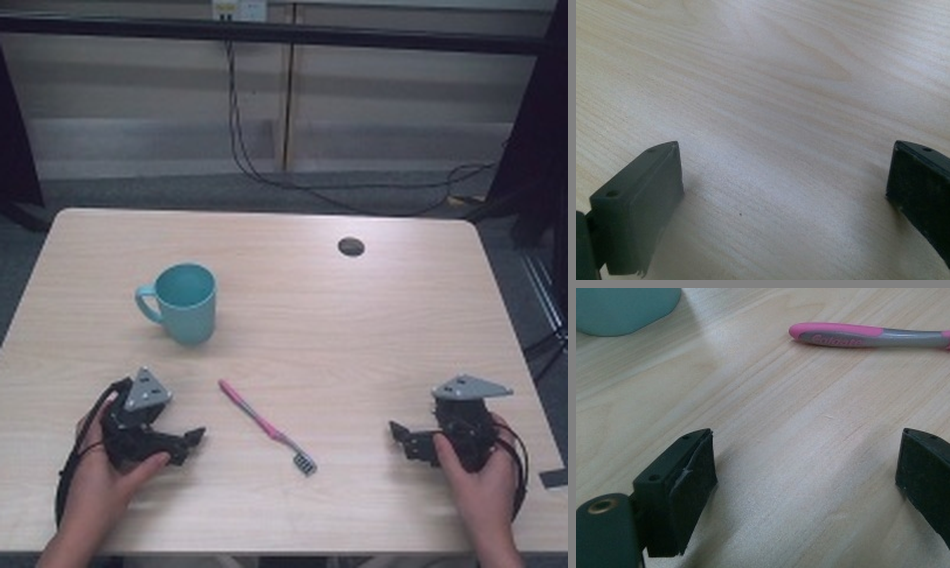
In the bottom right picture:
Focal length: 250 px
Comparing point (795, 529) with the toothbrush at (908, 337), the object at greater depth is the toothbrush at (908, 337).
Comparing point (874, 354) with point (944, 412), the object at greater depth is point (874, 354).
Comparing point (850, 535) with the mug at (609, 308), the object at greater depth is the mug at (609, 308).
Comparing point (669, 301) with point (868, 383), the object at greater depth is point (669, 301).
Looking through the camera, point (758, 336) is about 5.7 inches away.
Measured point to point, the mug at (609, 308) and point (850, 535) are 6.1 inches apart.
